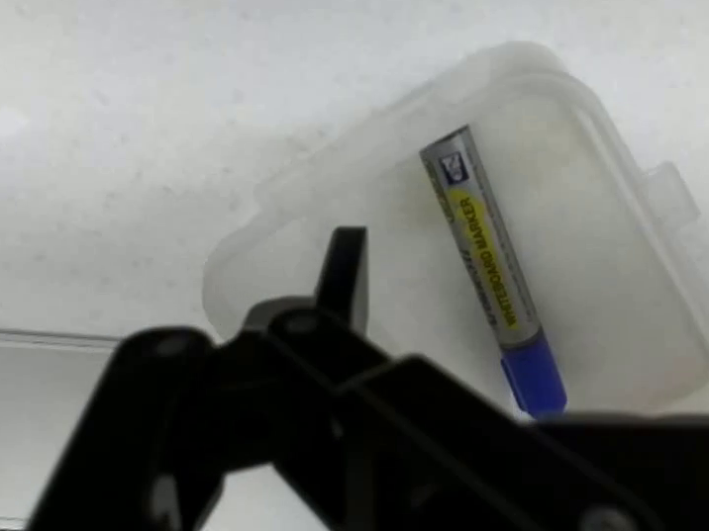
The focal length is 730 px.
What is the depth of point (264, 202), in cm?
27.2
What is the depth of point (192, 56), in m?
0.253
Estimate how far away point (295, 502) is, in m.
0.305
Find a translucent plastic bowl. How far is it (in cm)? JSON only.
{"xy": [615, 284], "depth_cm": 27.6}
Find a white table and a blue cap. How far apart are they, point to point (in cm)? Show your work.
White table: at (42, 117), depth: about 26.5 cm
Blue cap: at (537, 376), depth: about 27.1 cm
Gap across the image: about 20.5 cm
Depth gap = 27.1 - 26.5 = 0.6 cm
Straight-line distance = sqrt(gap across the image^2 + depth gap^2) = sqrt(20.5^2 + 0.6^2) = 20.5 cm
